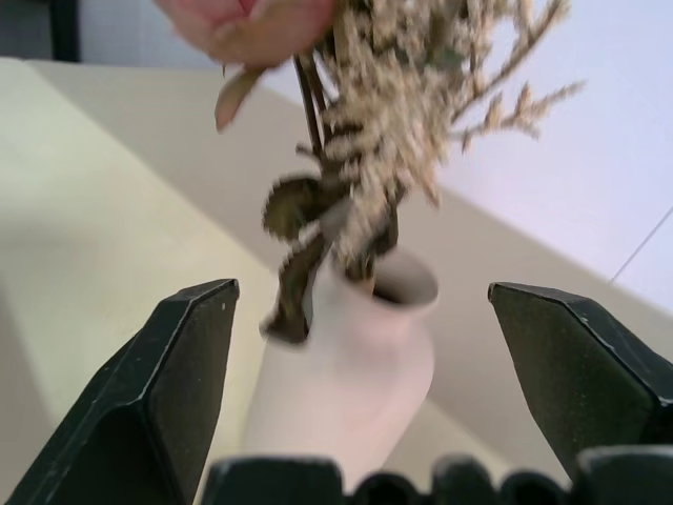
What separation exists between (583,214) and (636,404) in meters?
0.564

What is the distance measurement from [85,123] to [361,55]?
0.554m

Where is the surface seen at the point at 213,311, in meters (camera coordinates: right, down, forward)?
(-0.024, 0.012, 0.085)

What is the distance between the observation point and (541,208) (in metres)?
0.567

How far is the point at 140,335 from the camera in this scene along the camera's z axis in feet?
0.223

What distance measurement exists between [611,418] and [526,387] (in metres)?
0.025

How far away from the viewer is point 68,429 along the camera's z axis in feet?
0.180

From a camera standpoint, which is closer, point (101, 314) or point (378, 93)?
point (378, 93)

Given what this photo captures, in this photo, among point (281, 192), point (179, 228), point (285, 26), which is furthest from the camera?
point (179, 228)

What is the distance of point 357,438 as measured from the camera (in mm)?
182

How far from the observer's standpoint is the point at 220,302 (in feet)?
0.295

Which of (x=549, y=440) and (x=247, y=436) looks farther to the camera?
(x=247, y=436)

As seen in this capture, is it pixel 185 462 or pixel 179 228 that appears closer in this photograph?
pixel 185 462

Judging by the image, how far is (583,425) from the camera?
0.070 m

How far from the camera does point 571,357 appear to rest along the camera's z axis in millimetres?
73

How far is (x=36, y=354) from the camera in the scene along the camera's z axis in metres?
0.245

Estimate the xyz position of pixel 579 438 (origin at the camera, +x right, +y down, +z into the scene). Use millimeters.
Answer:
(43, 32, 71)

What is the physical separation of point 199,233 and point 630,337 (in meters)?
0.374

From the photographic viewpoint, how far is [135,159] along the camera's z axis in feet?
1.580

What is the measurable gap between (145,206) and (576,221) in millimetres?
527

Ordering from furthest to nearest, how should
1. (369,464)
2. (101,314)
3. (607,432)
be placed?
(101,314), (369,464), (607,432)

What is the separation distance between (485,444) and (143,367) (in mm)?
286

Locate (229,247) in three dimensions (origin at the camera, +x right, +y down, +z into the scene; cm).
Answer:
(-9.6, -0.4, 39.1)
